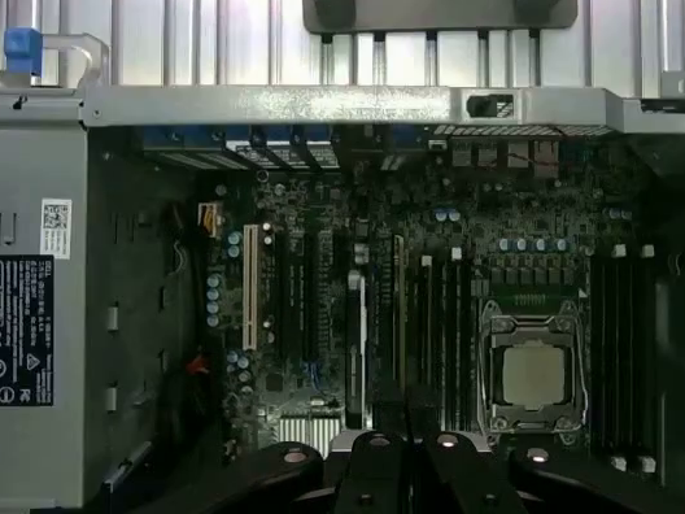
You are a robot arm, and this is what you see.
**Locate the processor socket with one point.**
(531, 375)

